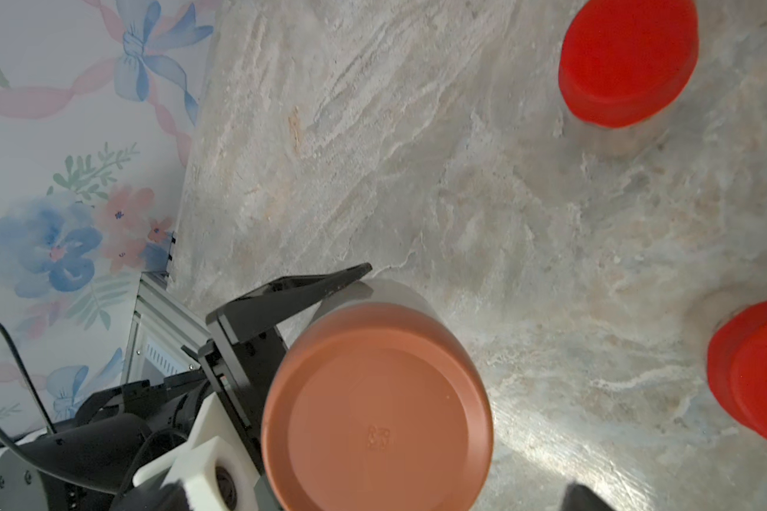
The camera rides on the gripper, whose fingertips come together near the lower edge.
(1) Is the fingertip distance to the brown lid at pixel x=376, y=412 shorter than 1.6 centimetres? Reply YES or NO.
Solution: NO
